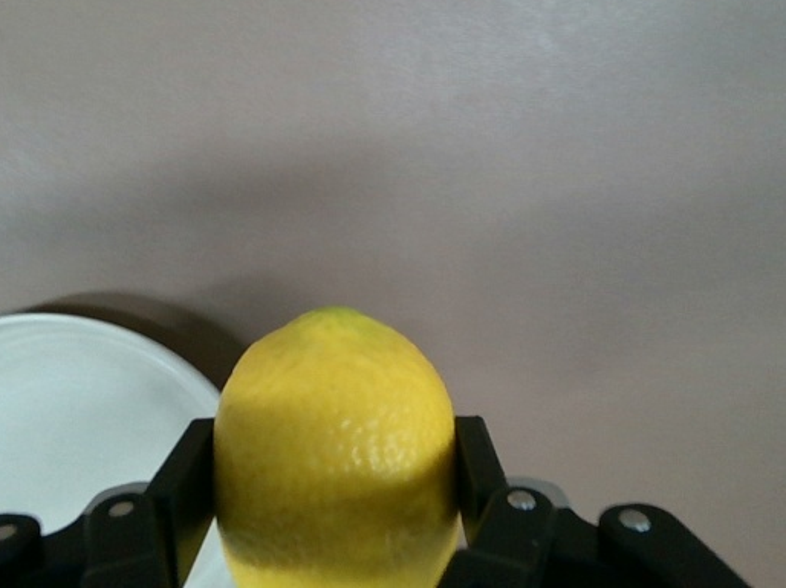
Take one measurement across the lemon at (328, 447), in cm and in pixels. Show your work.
True span: about 5.4 cm
Opposite edges: (214, 447), (453, 447)
Span in pixels = 453 - 214 = 239 px
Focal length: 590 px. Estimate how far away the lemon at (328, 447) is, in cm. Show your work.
Depth = focal length * true span / span in pixels = 590 * 5.4 / 239 = 13.3 cm
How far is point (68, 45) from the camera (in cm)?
26.4
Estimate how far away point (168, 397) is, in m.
0.280
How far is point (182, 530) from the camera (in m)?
0.122
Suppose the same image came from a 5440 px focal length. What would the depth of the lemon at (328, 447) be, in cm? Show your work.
Depth = focal length * true span / span in pixels = 5440 * 5.4 / 239 = 122.9 cm
